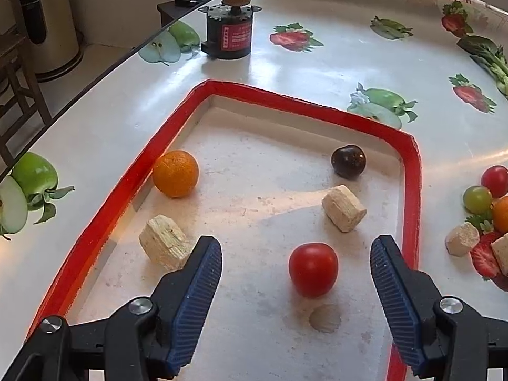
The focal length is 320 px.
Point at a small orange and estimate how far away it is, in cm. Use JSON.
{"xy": [175, 170], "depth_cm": 22.1}
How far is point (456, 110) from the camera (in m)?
0.376
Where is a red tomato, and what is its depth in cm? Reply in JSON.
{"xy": [312, 263], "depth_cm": 18.7}
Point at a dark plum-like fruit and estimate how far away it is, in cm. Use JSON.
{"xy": [347, 161], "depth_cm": 26.2}
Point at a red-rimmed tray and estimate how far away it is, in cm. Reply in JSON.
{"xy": [93, 239], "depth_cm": 17.8}
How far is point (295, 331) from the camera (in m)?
0.181
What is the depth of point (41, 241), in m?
0.186
